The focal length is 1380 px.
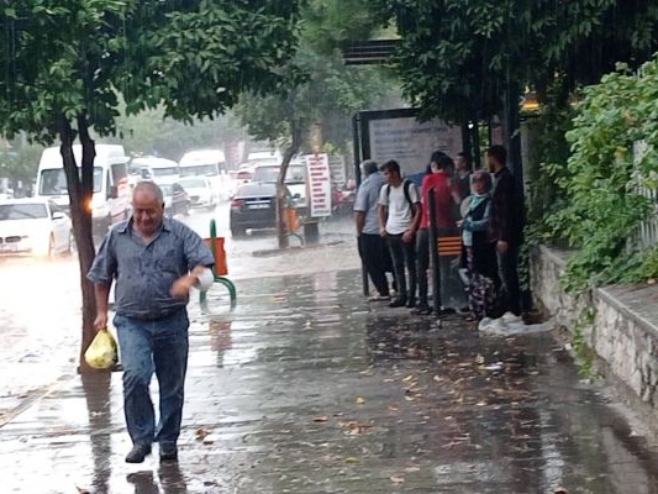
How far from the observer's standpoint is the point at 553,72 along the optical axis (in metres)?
13.9

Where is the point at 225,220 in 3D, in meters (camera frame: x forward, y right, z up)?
(49.47, -3.72, 0.95)

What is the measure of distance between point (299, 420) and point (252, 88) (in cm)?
488

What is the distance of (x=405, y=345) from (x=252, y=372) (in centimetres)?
170

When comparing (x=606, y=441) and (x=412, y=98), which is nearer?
(x=606, y=441)

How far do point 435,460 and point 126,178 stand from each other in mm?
33693

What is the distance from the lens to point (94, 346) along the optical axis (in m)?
9.01

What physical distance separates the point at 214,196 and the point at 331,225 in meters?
19.9

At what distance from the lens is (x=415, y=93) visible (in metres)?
15.5

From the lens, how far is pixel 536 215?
14220mm

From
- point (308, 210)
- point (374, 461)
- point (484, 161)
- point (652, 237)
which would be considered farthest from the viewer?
point (308, 210)

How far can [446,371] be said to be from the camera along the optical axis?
11.2m

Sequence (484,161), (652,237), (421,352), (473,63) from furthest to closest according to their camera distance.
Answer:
(484,161) → (473,63) → (421,352) → (652,237)

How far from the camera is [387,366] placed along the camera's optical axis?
11703 millimetres

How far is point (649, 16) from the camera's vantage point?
12087 mm

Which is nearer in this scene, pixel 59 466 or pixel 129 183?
pixel 59 466

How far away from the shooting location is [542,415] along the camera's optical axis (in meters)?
9.01

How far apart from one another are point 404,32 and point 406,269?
3257 mm

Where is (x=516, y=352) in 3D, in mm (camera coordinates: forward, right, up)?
(11876, 1617, -910)

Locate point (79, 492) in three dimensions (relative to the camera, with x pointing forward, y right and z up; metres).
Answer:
(7.78, -1.41, -1.38)

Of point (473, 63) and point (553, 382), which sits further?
point (473, 63)

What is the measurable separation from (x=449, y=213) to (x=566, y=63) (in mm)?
2605

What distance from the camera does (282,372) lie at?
11.9 metres
